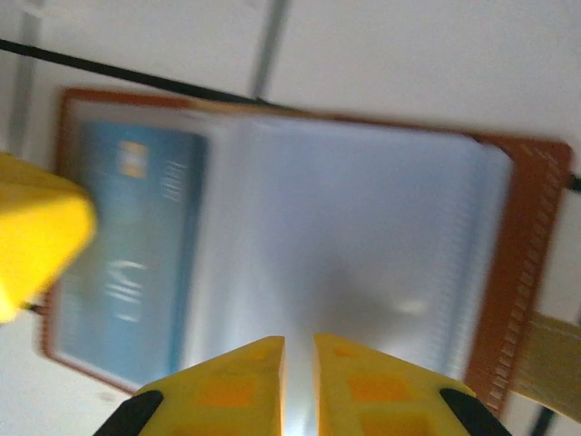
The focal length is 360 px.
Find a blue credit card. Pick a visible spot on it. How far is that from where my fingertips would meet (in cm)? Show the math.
Where the fingertips would meet: at (298, 354), depth ≈ 9.3 cm
Blue credit card: at (123, 291), depth ≈ 11.9 cm
Forward = object depth - fingertip depth = 11.9 - 9.3 = 2.6 cm
Right of the fingertips ≈ -5.8 cm
Down from the fingertips ≈ -1.1 cm
Straight-line distance = sqrt(forward^2 + right^2 + down^2) = sqrt(2.6^2 + (-5.8)^2 + (-1.1)^2) = 6.5 cm
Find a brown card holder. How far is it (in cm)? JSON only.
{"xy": [541, 174], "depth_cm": 8.2}
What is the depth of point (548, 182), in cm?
8.1
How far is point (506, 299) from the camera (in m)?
0.084
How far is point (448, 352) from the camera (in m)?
0.087
